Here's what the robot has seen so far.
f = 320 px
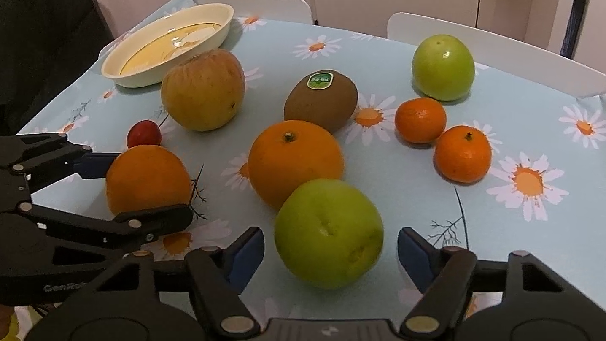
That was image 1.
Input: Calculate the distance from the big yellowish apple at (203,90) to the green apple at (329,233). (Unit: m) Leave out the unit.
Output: 0.154
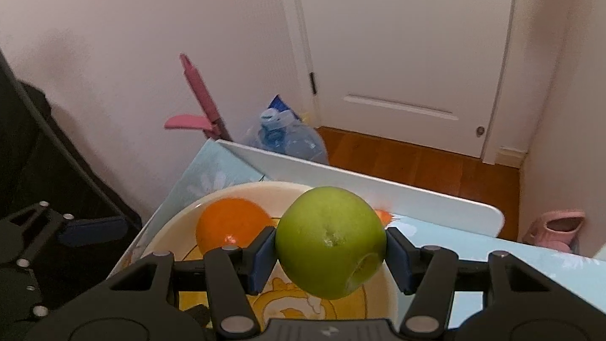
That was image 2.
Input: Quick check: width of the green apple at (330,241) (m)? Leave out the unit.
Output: 0.045
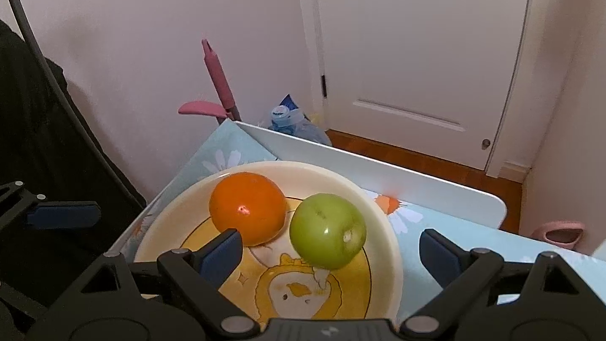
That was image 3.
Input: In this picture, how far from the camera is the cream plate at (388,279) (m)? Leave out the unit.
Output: 0.194
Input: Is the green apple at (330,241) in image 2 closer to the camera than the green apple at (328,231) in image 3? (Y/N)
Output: Y
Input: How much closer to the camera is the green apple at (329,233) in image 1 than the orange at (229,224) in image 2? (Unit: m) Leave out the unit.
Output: 0.081
